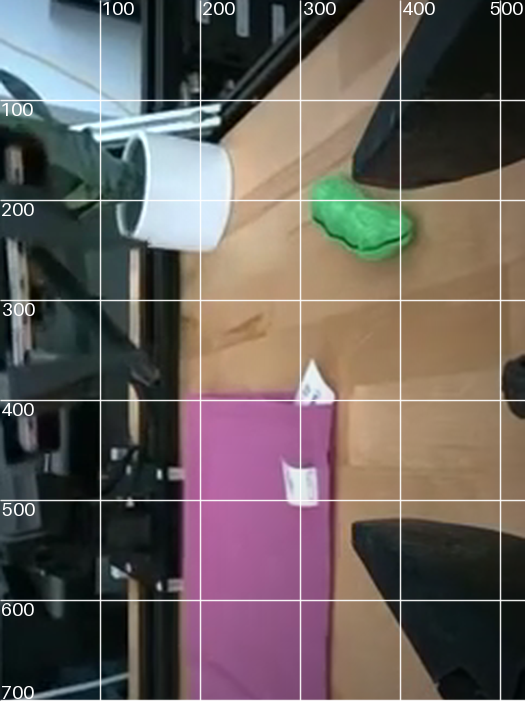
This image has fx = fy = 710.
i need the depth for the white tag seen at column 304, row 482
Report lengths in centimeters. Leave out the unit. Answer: 44.7
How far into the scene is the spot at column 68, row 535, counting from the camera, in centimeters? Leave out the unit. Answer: 63.0
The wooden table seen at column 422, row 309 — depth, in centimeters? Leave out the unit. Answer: 37.1
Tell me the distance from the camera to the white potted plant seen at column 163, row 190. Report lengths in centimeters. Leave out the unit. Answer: 59.1
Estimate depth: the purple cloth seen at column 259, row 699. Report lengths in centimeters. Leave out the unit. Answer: 50.5
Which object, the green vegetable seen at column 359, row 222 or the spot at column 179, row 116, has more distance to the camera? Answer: spot at column 179, row 116
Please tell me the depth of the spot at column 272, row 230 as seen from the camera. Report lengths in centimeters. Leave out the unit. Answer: 54.0
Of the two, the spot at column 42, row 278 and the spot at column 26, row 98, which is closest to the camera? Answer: spot at column 42, row 278
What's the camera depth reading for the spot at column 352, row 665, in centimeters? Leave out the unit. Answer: 40.7
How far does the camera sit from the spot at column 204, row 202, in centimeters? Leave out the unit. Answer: 60.7
